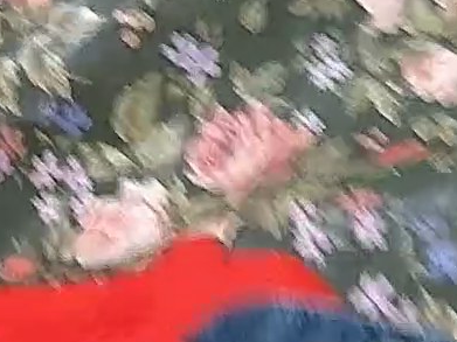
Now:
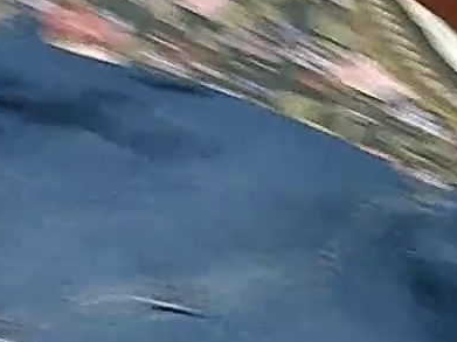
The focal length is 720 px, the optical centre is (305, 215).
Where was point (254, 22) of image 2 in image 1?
out of view
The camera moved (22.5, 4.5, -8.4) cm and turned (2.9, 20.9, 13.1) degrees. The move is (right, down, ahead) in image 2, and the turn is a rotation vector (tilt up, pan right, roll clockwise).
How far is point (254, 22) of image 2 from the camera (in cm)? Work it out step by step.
Same point in image 1: out of view, so can't triangulate
Depth ≈ 54.5 cm
